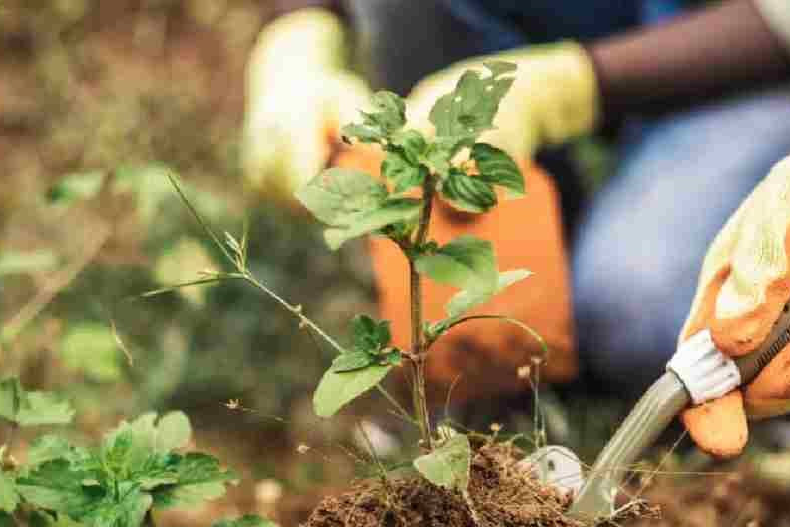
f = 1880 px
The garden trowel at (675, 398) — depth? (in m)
0.730
